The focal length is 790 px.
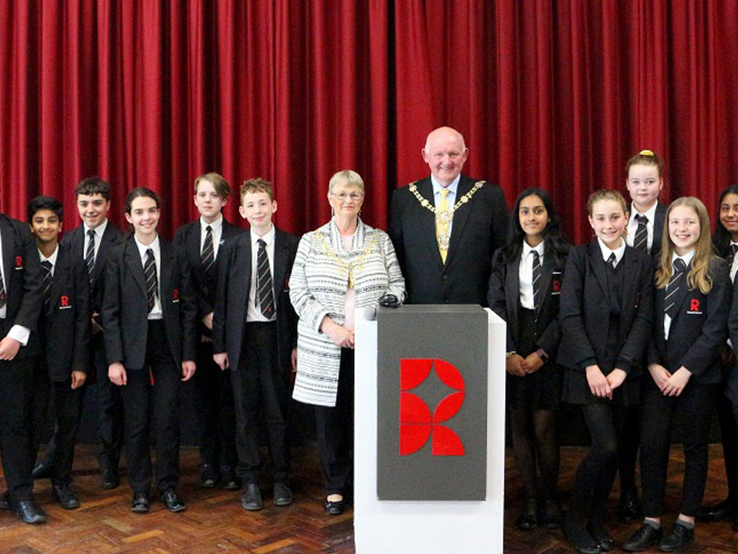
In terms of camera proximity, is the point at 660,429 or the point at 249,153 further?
the point at 249,153

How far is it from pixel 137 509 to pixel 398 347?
1.46 metres

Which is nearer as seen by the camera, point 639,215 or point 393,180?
point 639,215

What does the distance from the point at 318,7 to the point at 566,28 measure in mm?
1377

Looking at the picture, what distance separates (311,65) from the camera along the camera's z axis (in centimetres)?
444

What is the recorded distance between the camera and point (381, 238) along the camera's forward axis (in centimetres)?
332

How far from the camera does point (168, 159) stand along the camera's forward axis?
4497mm

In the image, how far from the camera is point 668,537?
9.58ft

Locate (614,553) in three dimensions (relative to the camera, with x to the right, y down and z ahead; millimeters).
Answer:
(895, 1007, 2883)

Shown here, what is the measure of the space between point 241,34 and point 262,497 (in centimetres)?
254

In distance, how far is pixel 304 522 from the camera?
3.22 meters

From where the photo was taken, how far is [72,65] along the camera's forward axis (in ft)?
14.6

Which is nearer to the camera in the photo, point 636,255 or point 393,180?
point 636,255

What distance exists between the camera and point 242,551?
9.56 feet

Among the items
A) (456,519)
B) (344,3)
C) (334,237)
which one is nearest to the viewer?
(456,519)

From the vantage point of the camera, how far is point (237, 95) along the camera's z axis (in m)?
4.43

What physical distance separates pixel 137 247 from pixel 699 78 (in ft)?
10.3

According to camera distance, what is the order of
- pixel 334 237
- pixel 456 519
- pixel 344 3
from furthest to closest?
pixel 344 3 → pixel 334 237 → pixel 456 519

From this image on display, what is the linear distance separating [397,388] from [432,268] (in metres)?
0.91

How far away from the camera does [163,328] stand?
3359 millimetres

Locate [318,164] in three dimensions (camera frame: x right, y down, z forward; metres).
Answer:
(-0.28, -0.63, 4.40)

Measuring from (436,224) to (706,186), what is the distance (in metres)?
1.80

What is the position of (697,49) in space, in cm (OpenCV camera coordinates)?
(180, -125, 433)
